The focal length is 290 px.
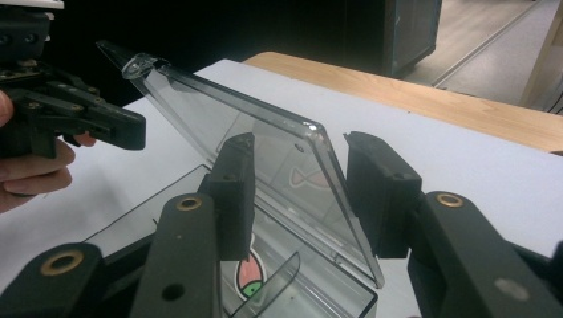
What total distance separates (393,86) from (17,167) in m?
0.447

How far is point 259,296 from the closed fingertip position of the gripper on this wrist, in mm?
117

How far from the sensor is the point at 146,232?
247 millimetres

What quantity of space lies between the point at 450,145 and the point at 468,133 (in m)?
0.028

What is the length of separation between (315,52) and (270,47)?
0.937ft

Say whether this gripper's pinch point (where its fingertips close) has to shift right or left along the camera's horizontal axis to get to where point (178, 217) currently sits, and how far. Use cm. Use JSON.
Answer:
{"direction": "left", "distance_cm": 3.2}

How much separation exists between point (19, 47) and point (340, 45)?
1.334 metres

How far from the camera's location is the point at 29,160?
23.4cm

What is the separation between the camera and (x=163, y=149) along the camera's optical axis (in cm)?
37.5

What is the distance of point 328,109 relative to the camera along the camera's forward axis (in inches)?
14.97

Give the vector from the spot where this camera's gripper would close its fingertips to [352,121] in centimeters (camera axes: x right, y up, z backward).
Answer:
(7.8, 5.2, -23.8)

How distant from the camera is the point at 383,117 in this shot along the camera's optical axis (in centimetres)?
34.4

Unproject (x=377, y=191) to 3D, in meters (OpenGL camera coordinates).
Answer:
(0.027, -0.009, -0.082)

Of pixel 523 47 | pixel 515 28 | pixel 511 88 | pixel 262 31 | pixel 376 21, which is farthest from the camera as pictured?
pixel 515 28

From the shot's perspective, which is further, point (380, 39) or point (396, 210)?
point (380, 39)

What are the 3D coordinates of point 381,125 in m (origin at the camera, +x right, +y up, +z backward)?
(0.116, 0.039, -0.333)

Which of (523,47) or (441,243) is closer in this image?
(441,243)

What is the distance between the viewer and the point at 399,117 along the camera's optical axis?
1.112 ft

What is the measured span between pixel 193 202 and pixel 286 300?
0.524 feet

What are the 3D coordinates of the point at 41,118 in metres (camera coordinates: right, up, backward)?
(-0.160, 0.027, -0.192)

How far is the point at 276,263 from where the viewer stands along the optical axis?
0.223m

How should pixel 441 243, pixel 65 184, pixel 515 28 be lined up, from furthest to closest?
pixel 515 28 > pixel 65 184 > pixel 441 243

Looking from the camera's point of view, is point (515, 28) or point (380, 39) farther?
point (515, 28)

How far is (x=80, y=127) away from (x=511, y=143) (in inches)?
14.62

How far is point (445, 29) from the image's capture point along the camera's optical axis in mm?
2226

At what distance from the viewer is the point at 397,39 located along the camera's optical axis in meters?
1.513

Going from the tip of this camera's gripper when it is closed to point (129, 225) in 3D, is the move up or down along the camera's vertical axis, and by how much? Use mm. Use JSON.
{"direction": "down", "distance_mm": 48}
